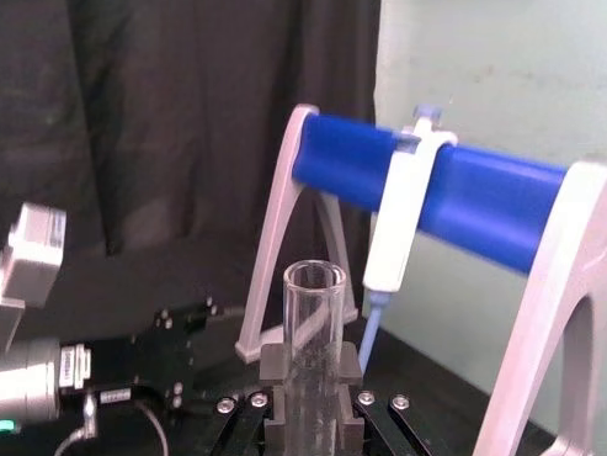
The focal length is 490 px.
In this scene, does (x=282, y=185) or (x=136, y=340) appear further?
(x=282, y=185)

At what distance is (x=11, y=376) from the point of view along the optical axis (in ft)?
1.050

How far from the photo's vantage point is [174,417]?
1.182ft

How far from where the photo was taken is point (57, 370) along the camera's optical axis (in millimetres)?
336

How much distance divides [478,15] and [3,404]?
76.3 cm

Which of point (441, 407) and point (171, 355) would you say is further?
point (441, 407)

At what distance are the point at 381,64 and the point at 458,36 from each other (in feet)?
0.523

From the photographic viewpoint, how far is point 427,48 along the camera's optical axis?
80.8 cm

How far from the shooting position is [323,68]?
2.708 feet

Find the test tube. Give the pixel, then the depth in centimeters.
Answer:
(312,319), 13.7 centimeters

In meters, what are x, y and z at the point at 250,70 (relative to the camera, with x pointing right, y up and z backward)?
(-0.088, 0.260, -0.786)

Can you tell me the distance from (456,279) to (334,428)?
79.4 centimetres

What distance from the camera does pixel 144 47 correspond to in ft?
2.275

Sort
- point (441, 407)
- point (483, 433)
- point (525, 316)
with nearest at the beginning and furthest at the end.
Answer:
point (525, 316) < point (483, 433) < point (441, 407)

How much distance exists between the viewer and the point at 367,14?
2.625 feet

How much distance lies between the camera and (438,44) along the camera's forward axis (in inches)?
31.14

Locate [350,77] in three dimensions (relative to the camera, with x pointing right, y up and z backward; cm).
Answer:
(8.1, 26.4, -84.1)

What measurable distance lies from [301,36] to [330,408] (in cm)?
75.1
